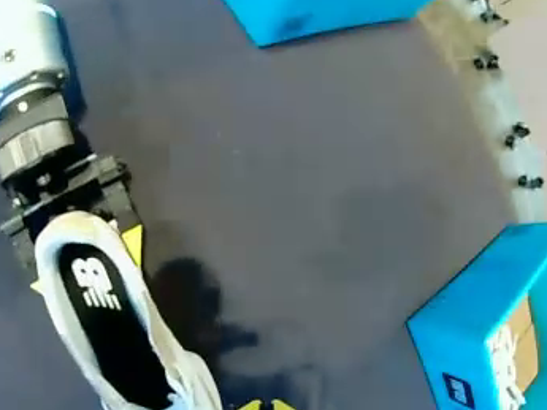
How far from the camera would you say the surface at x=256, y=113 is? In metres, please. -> 0.386 metres
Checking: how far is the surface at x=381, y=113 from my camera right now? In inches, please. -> 17.3 inches
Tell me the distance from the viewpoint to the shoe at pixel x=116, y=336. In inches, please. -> 10.7 inches
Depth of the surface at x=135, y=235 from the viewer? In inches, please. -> 11.3 inches
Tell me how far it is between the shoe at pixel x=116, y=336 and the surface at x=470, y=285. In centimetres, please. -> 43.8 centimetres
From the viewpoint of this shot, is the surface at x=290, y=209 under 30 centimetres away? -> no
